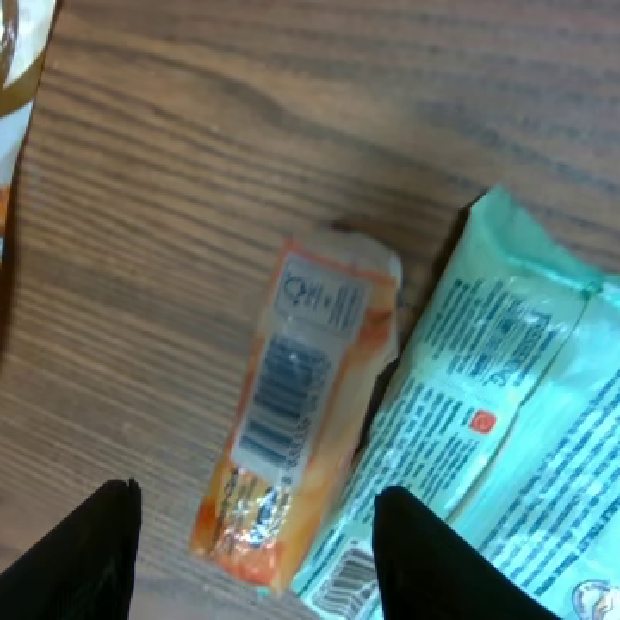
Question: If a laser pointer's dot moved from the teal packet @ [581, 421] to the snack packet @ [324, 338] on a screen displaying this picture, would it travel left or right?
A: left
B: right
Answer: A

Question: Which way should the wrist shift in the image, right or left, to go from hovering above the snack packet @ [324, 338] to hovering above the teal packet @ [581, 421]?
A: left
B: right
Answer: B

